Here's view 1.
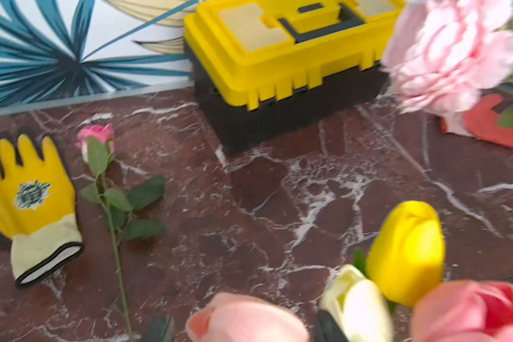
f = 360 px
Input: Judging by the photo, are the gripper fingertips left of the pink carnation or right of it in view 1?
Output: left
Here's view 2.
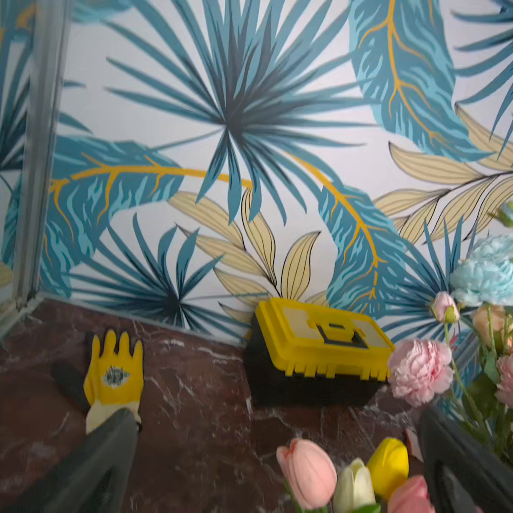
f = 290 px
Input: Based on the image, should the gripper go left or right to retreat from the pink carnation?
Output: left
